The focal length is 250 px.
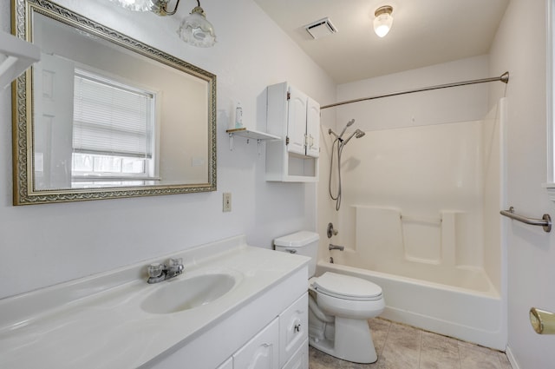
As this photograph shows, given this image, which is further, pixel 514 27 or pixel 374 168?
pixel 374 168

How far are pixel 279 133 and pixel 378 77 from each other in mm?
1765

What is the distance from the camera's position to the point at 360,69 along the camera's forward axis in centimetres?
267

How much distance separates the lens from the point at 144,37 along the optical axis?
1103 mm

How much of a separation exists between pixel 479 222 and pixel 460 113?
1.06 m

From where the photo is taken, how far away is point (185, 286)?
1115 mm

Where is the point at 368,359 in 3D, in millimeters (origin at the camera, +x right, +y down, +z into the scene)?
(591, 1137, 1655)

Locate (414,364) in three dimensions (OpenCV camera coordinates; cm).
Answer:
(89, 117, 165)

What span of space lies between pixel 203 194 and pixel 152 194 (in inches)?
11.8

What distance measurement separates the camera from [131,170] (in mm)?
1063

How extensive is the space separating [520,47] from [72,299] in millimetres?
2506

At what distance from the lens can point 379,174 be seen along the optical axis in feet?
9.26

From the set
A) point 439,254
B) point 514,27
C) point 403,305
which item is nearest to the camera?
point 514,27

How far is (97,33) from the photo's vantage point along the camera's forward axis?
3.09 ft

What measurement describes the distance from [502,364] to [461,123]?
195cm

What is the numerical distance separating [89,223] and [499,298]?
2491 mm

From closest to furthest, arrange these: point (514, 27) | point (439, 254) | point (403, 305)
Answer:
1. point (514, 27)
2. point (403, 305)
3. point (439, 254)

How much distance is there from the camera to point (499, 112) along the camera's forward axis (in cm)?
189

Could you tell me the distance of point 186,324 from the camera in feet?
2.41

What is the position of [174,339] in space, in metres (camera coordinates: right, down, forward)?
(-0.27, 0.41, 0.67)

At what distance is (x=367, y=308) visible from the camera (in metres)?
1.61

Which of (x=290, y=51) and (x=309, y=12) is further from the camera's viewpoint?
(x=290, y=51)

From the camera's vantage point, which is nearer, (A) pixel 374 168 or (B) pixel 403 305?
(B) pixel 403 305
